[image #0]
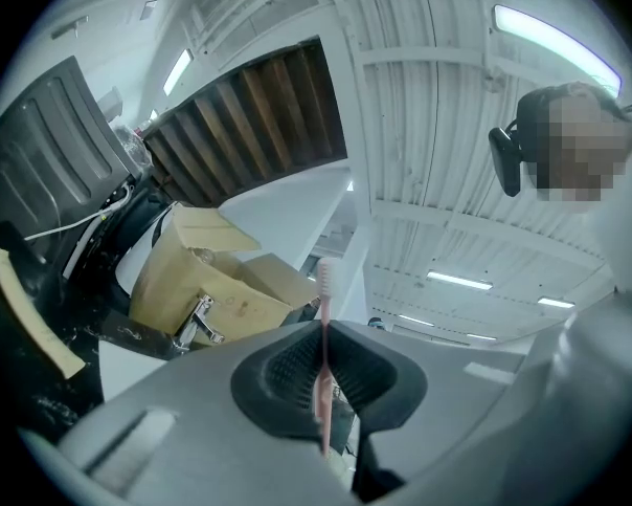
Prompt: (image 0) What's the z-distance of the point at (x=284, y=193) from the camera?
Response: Close to 1.70 m.

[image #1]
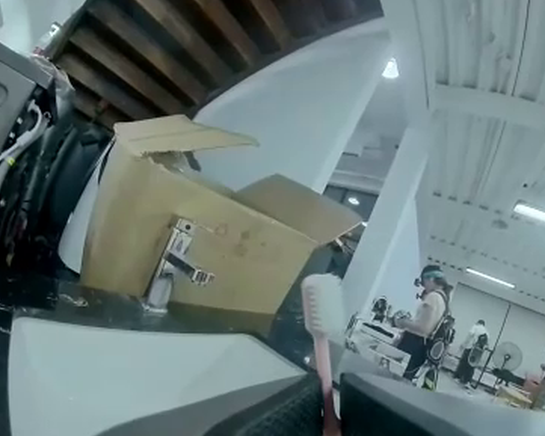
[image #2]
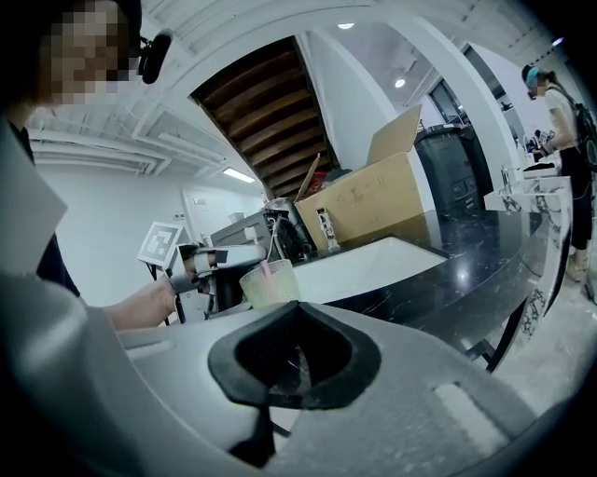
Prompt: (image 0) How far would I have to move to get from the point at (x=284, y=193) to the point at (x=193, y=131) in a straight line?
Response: Approximately 1.23 m.

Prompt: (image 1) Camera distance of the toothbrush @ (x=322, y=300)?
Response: 0.09 m, roughly.

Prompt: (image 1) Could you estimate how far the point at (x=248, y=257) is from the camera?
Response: 0.55 m, roughly.

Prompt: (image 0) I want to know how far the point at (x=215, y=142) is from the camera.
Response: 1.30 m.

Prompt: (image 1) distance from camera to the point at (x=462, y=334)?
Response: Somewhere near 2.71 m.

